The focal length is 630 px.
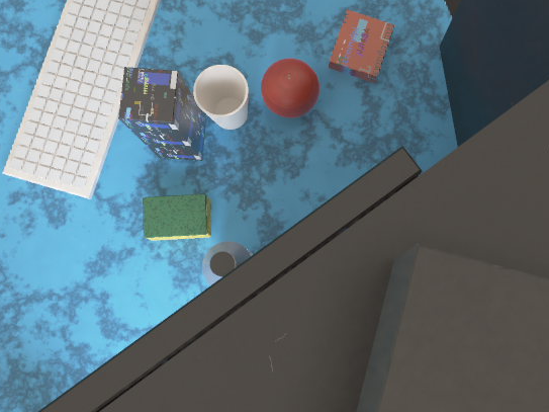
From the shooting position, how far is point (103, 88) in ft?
3.11

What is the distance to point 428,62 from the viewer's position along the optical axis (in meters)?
0.94

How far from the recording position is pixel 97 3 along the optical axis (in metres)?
0.97

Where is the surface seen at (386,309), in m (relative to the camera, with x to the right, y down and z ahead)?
(0.044, 0.040, 0.241)

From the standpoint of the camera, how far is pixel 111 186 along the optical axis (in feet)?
3.08

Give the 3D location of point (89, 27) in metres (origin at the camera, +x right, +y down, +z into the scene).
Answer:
(-0.272, -0.263, 0.963)

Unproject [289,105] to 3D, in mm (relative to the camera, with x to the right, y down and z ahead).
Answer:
(22, -139, 875)

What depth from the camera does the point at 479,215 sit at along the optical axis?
263 millimetres

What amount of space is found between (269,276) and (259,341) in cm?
2.7

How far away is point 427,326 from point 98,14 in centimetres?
88.9

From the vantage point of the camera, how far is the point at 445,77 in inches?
36.48

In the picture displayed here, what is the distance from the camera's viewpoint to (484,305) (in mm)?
196

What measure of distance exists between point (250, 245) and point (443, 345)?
0.72m

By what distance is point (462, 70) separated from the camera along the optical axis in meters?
0.83

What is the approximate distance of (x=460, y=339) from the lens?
195 millimetres
